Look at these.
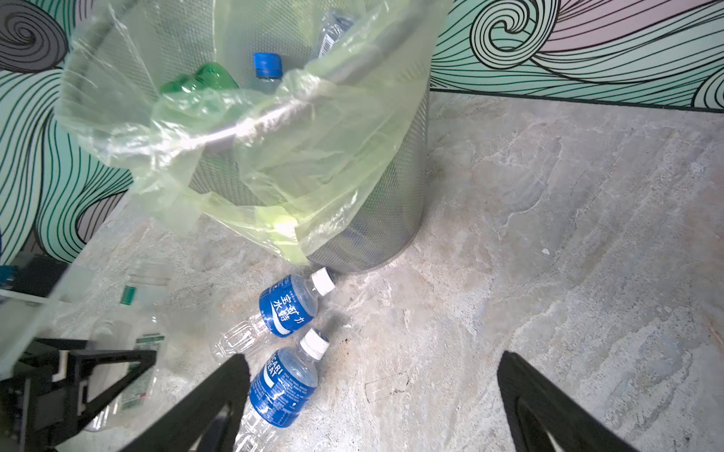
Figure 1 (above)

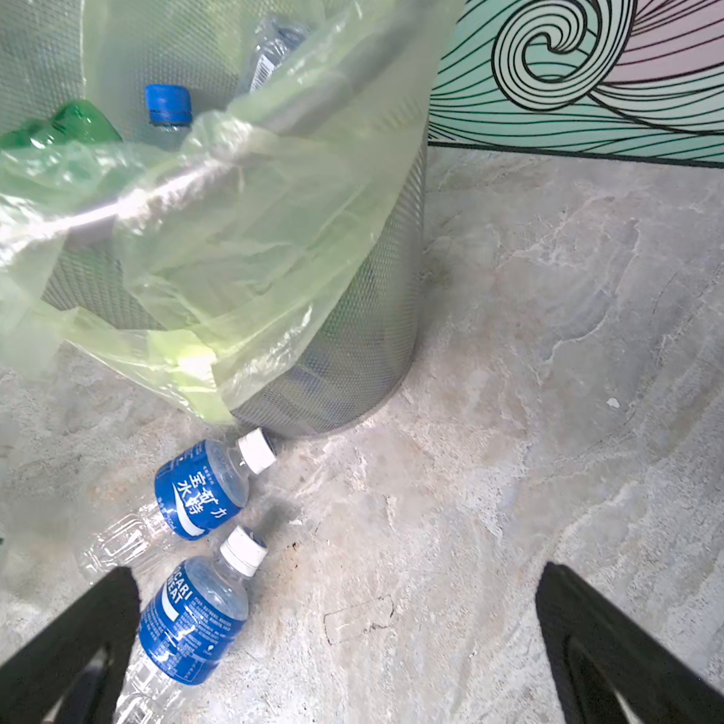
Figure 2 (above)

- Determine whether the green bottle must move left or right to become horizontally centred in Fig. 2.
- Right
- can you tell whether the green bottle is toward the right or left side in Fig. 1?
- Left
